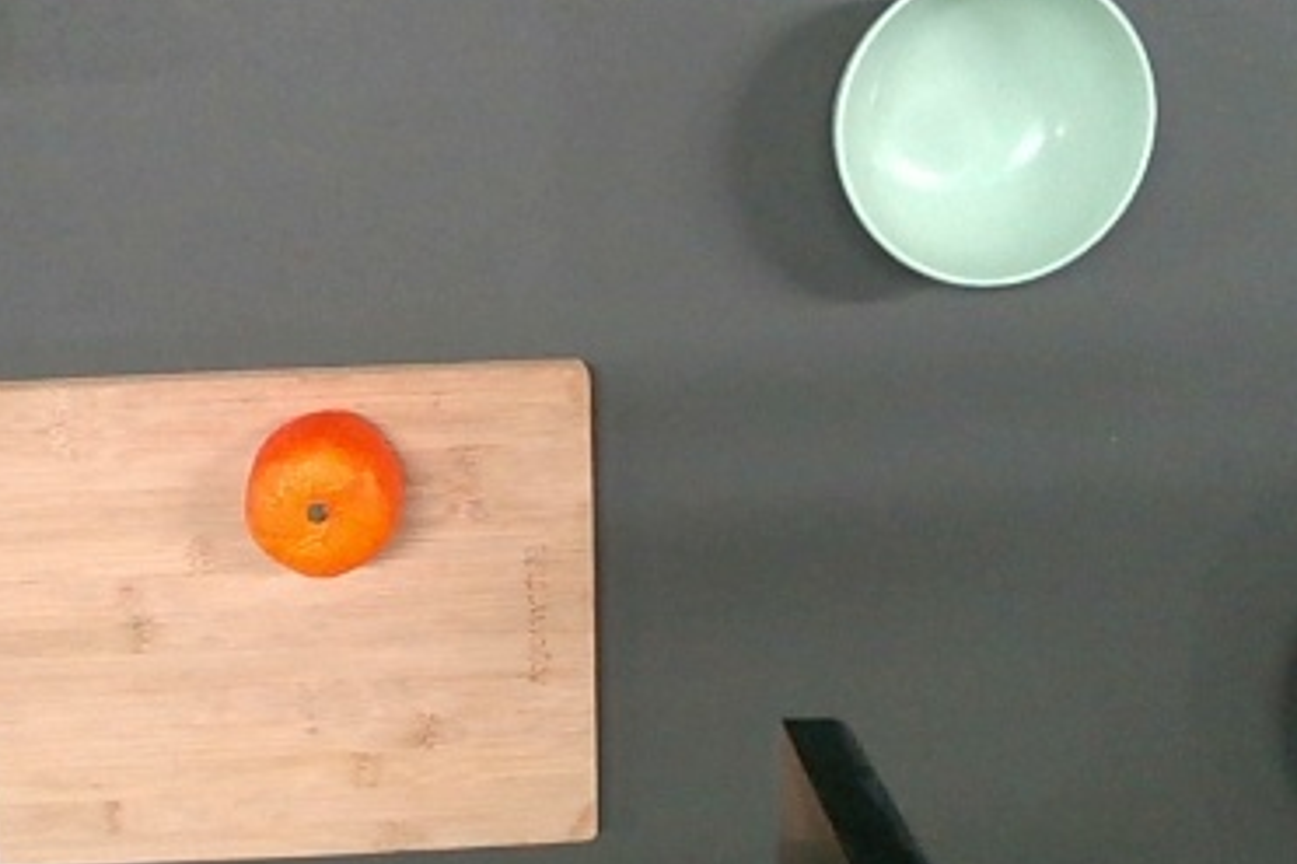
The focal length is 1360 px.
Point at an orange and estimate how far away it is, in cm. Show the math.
Position in the image: (326, 491)
Edge pixels: (267, 550), (383, 434)
Span in the image = sqrt((383 - 267)^2 + (550 - 434)^2) = 164 px
Real span: about 7.1 cm
Distance from the camera = focal length * real span / span in the image = 1360 * 7.1 / 164 = 58.9 cm
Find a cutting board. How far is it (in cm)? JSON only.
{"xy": [176, 701], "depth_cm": 64.1}
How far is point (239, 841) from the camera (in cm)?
65.5
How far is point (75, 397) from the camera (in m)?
0.611
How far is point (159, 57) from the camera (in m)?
0.597
